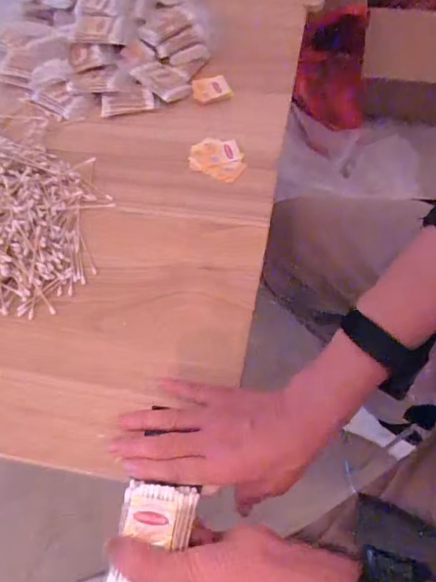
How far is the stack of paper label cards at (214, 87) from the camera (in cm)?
63.7
